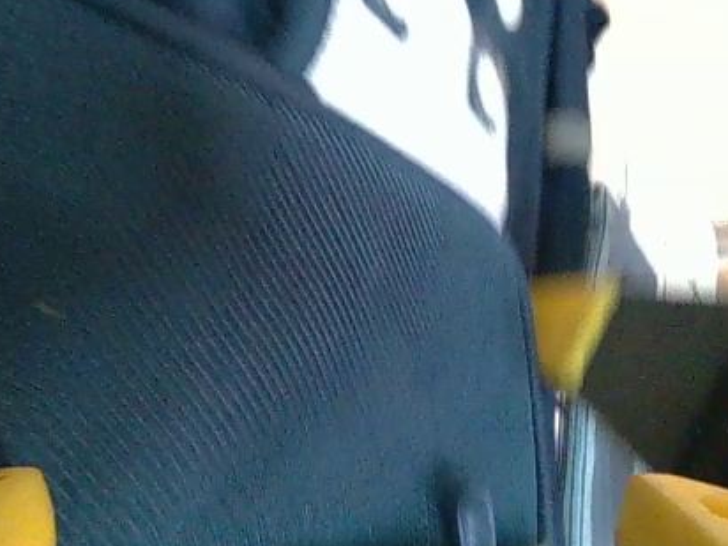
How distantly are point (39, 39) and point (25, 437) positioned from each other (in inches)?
2.25

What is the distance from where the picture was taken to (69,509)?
0.307 ft

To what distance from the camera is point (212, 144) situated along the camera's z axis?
0.391 feet

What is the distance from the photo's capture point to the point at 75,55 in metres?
0.103

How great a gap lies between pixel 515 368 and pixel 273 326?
0.091 meters

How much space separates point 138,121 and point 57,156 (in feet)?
0.050

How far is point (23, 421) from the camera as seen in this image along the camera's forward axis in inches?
3.63

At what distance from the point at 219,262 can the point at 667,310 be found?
0.138 metres

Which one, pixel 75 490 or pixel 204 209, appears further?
pixel 204 209

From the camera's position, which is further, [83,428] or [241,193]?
[241,193]

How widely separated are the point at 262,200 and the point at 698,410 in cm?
13.5

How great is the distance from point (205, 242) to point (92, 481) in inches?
1.63

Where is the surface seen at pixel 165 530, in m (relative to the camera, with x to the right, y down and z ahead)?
(-0.030, 0.039, 0.106)

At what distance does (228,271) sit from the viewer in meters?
0.120

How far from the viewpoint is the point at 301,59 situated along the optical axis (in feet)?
0.486

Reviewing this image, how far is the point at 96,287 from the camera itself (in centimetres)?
10.3

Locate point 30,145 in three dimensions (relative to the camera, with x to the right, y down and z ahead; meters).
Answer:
(-0.048, -0.018, 0.098)

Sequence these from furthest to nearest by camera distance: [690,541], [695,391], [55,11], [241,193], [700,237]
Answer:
[700,237], [695,391], [241,193], [55,11], [690,541]

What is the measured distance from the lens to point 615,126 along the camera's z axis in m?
0.505

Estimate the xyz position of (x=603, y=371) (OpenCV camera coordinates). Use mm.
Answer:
(68, 28, 203)

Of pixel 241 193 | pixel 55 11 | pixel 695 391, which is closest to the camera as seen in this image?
pixel 55 11

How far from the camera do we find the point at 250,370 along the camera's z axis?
122 millimetres
